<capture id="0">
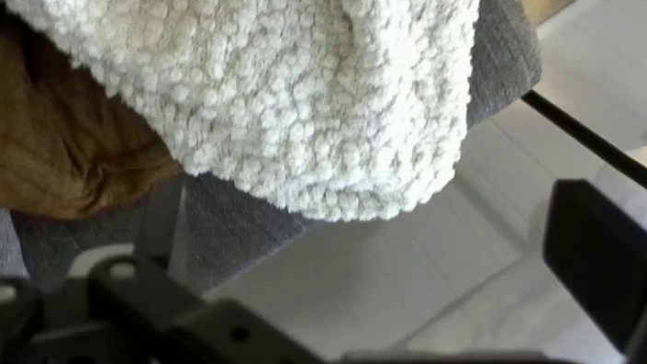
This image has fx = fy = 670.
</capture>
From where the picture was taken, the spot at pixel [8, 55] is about 17.3 inches away.
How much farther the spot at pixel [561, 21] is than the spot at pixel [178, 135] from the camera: 37.5 inches.
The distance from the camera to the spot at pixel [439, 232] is 38.6 inches.
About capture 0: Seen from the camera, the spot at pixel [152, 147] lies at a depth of 18.8 inches.
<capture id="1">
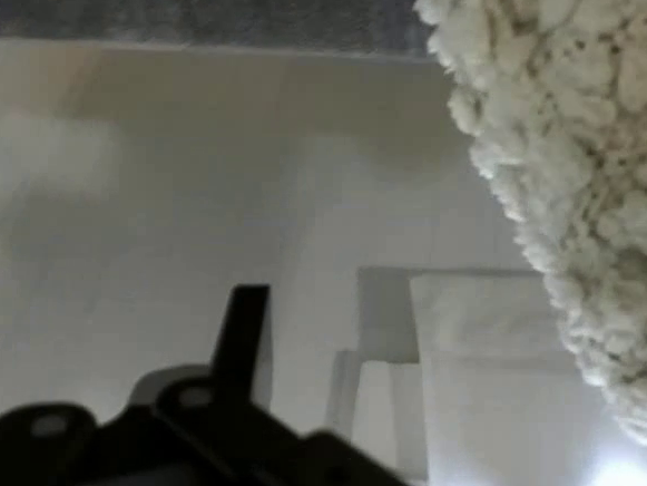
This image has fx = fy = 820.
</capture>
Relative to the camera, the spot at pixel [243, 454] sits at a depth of 4.0 inches.
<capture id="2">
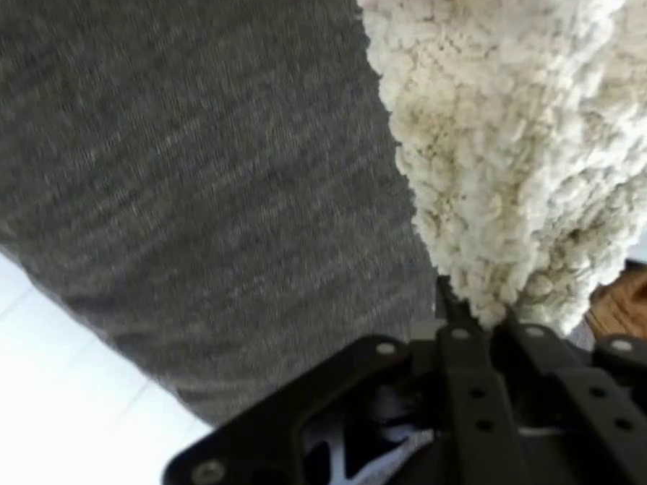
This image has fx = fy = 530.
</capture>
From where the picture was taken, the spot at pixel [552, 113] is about 4.8 inches away.
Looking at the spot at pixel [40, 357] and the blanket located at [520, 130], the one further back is the spot at pixel [40, 357].
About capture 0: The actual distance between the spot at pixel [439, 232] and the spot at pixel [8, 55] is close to 26.7 inches.
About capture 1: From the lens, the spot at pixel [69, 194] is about 32.8 inches away.
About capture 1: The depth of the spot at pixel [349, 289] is 30.3 inches.
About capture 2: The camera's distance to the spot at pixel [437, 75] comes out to 5.2 inches.
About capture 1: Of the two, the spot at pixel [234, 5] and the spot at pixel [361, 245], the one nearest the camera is the spot at pixel [234, 5].
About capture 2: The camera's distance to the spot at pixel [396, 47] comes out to 5.3 inches.
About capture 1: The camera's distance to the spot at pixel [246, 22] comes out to 17.4 inches.
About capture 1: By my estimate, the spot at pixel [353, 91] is 36.2 inches from the camera.
